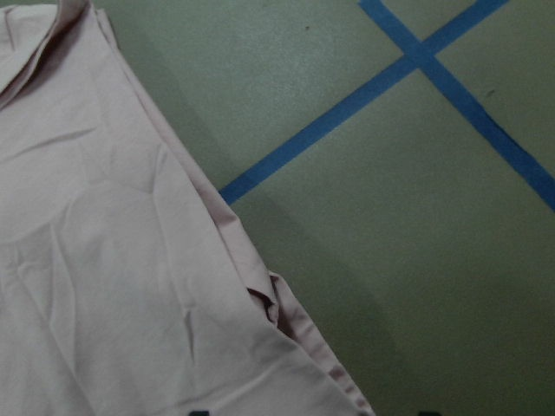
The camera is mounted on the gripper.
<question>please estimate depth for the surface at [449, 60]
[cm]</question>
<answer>approx. 20.0 cm</answer>
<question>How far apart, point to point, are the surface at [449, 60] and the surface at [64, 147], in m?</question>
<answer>approx. 0.216 m</answer>
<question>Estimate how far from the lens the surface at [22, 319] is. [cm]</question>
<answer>approx. 21.6 cm</answer>
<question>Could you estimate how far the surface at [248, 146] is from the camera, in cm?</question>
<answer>approx. 21.2 cm</answer>
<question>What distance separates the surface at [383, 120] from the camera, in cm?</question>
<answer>approx. 20.0 cm</answer>
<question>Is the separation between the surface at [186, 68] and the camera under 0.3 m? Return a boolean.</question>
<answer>true</answer>
